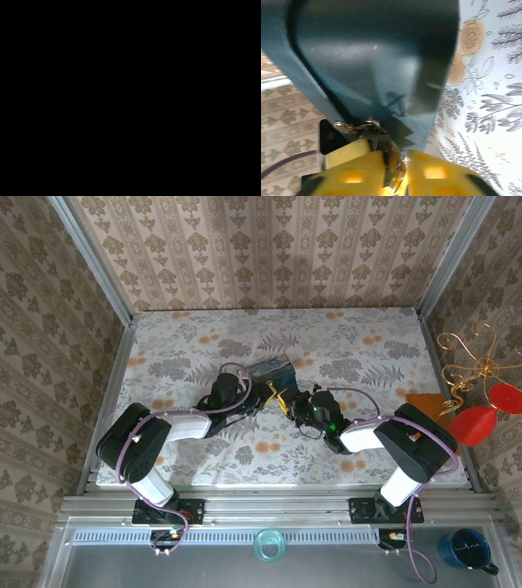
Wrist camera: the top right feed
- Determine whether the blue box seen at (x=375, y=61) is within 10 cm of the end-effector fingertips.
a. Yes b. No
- a
